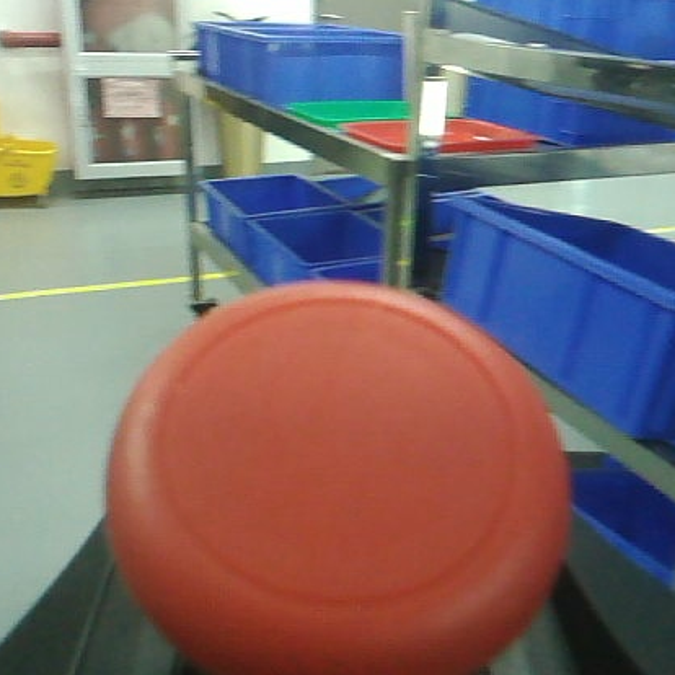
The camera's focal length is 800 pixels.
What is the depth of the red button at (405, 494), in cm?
7.6
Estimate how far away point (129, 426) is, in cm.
7.8
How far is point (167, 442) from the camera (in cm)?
7.5
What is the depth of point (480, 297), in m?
1.156
